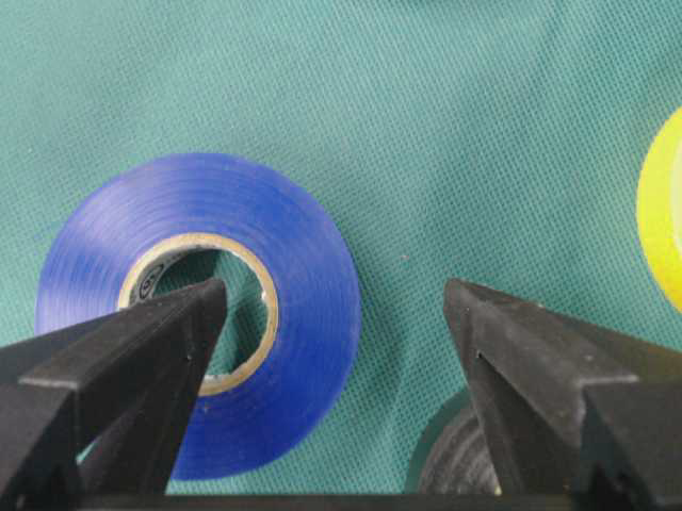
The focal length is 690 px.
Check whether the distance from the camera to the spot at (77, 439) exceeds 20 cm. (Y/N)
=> N
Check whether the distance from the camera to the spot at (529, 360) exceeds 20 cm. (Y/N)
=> N
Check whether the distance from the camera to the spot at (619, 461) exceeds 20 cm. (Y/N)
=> N
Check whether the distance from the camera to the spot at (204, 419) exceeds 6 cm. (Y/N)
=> Y
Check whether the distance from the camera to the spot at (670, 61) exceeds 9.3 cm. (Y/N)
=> Y
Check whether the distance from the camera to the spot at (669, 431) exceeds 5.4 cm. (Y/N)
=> Y
